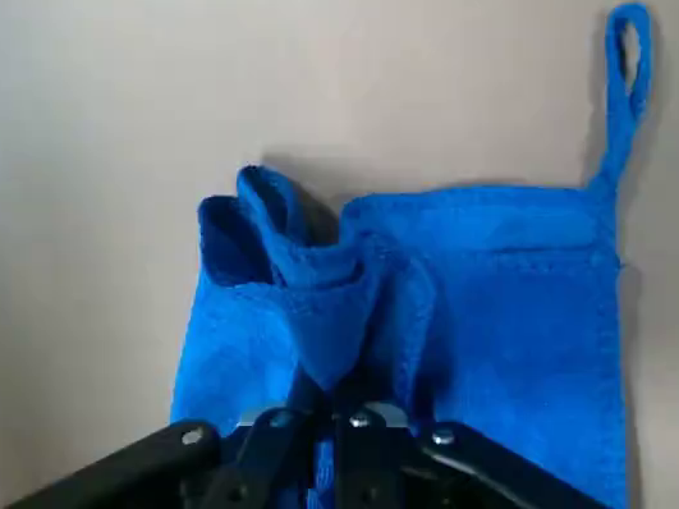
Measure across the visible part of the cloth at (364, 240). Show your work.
Physical size ≈ 12.1 cm
Endpoints: (200, 231), (615, 255)
Size in the image = √((615 - 200)² + (255 - 231)²) = 416 px
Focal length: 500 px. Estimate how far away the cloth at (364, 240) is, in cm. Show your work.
Distance = focal length × physical size / size in the image = 500 × 12.1 / 416 = 14.5 cm
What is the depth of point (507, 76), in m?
0.14
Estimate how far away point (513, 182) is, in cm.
13.7
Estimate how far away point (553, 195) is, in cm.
13.2
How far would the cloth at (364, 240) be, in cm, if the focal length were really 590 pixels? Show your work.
Distance = focal length × physical size / size in the image = 590 × 12.1 / 416 = 17.2 cm
